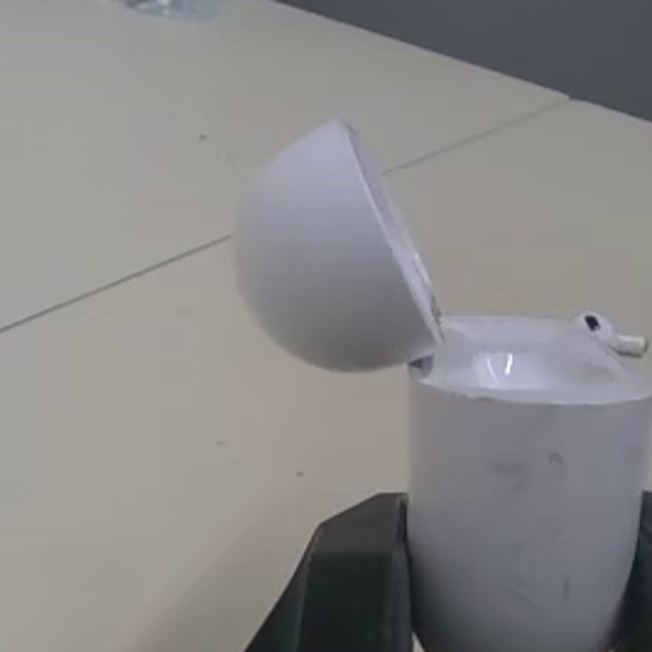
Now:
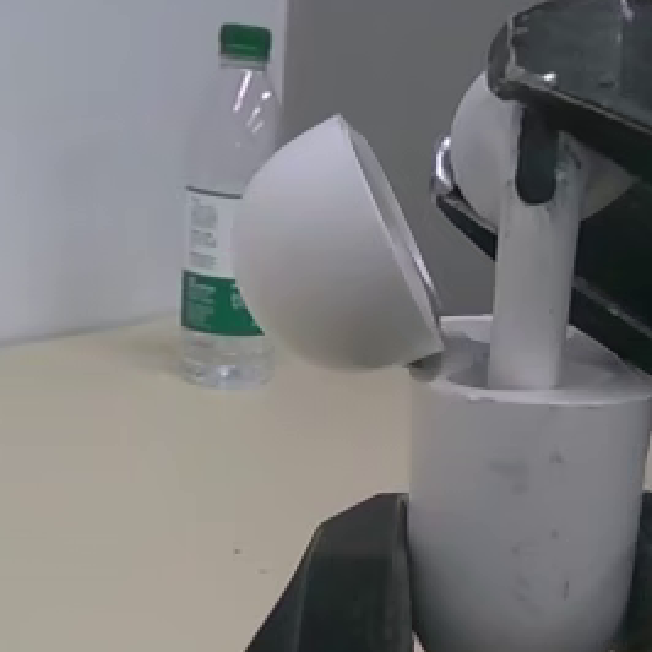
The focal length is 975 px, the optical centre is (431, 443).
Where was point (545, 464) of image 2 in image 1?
moved
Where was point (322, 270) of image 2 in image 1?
moved
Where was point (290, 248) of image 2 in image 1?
moved
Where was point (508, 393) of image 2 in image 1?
moved
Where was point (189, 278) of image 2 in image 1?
out of view
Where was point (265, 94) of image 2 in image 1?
out of view
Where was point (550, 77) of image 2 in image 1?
moved
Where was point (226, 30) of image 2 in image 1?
out of view
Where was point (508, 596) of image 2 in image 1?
moved
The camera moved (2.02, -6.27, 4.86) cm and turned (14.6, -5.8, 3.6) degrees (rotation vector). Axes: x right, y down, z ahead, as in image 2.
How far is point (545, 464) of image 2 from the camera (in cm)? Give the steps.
In image 1: it moved, so can't triangulate
Depth ≈ 7.5 cm
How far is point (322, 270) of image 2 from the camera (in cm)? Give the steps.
In image 1: it moved, so can't triangulate
Depth ≈ 7.5 cm
